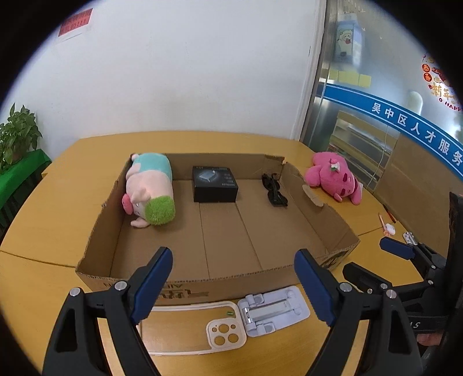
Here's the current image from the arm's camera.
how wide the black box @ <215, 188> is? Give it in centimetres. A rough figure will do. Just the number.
10
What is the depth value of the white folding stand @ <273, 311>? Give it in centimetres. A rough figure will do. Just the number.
21
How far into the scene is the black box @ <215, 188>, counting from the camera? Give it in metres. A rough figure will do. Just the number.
0.39
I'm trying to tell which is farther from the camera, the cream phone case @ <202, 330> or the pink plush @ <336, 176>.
pink plush
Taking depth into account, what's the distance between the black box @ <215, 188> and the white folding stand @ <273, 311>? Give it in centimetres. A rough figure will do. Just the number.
27
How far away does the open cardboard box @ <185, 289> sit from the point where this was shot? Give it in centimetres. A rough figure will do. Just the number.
18
